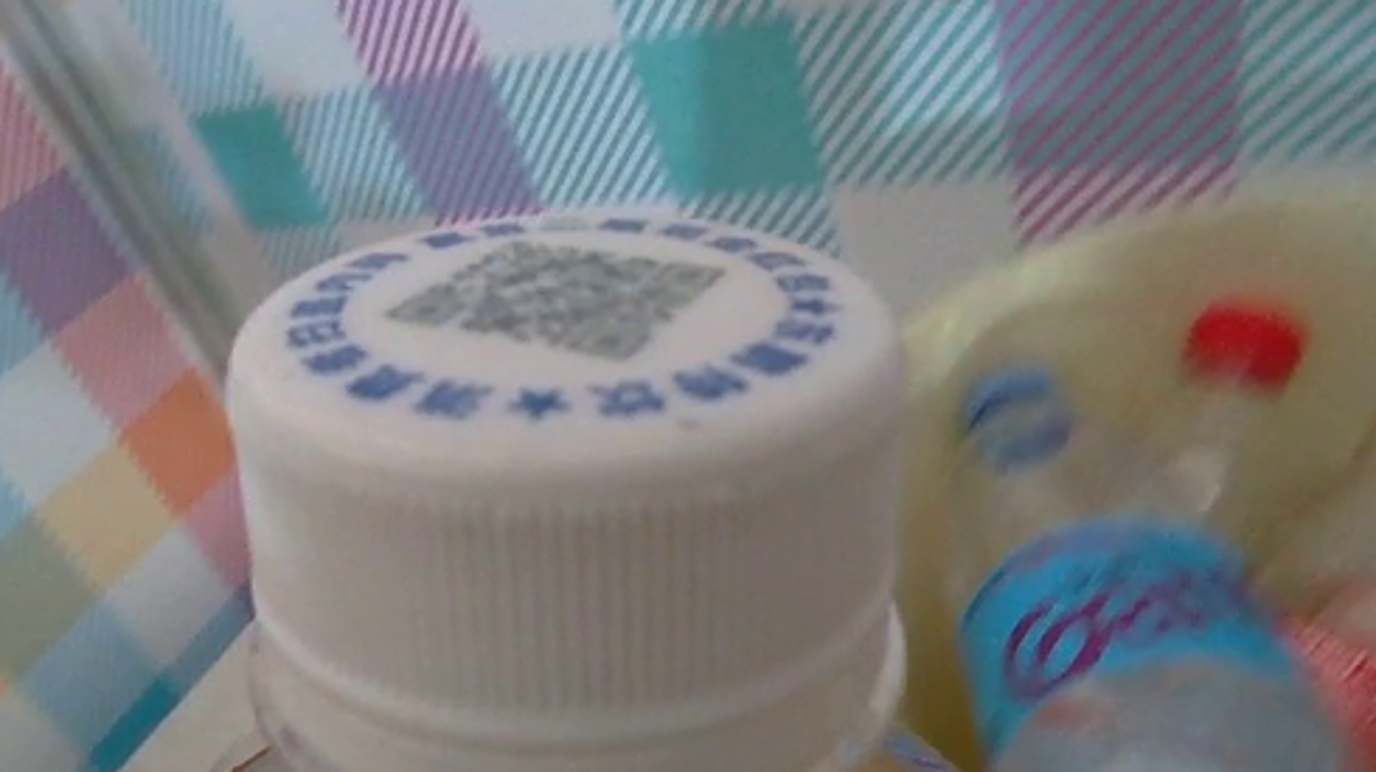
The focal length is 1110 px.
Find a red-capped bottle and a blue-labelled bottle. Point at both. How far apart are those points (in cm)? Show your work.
Red-capped bottle: at (1245, 343), depth ≈ 34.9 cm
Blue-labelled bottle: at (1105, 641), depth ≈ 23.4 cm
Offset in the image plane ≈ 13.0 cm
Depth offset = 34.9 - 23.4 = 11.5 cm
Distance = √(offset in the image plane² + depth offset²) = √(13.0² + 11.5²) = 17.4 cm
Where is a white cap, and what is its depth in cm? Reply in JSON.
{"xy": [571, 473], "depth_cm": 5.5}
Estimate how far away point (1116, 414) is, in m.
0.368
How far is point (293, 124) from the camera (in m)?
0.697
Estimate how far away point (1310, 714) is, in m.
0.215
